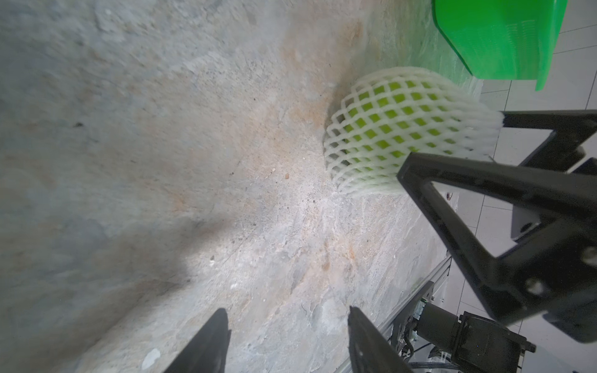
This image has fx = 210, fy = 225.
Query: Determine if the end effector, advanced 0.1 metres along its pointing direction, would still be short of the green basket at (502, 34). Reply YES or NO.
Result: YES
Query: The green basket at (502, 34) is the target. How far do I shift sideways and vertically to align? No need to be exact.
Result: right by 0.23 metres / up by 0.13 metres
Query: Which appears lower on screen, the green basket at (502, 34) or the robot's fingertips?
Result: the robot's fingertips
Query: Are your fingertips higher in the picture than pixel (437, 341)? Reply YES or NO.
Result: YES
